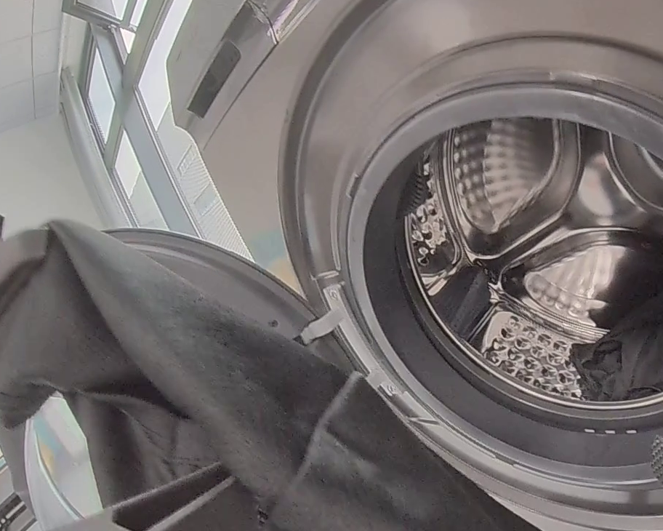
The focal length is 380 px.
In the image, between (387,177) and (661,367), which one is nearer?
(387,177)

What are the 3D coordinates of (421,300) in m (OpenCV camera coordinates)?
(0.090, 0.036, 0.379)

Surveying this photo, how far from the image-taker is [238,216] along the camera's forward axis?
42.4cm

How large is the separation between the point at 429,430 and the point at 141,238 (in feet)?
1.121

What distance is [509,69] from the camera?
0.503 ft

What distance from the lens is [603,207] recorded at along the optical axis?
0.378m

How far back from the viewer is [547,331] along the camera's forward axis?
513 mm

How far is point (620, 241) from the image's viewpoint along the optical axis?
15.05 inches

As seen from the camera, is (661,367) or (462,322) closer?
(661,367)

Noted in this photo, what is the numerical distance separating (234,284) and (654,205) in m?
0.461

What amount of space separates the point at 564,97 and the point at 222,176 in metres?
0.349

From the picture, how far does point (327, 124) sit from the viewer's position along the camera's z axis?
0.873 feet

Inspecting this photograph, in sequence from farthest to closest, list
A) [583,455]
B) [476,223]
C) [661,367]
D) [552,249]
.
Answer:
[476,223]
[552,249]
[661,367]
[583,455]

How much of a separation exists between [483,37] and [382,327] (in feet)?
0.803

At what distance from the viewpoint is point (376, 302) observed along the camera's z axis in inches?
12.91

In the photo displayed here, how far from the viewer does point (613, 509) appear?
0.766ft

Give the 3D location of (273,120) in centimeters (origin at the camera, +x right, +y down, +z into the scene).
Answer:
(-4.9, -11.2, 29.6)

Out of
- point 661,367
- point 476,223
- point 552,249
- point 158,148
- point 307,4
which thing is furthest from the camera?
point 158,148

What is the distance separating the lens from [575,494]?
26.2cm

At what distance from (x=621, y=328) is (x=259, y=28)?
51.7 centimetres

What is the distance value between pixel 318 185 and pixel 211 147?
6.16 inches

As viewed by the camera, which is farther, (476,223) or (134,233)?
(476,223)

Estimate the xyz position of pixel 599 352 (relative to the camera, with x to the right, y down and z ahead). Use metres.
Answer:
(0.358, 0.127, 0.422)
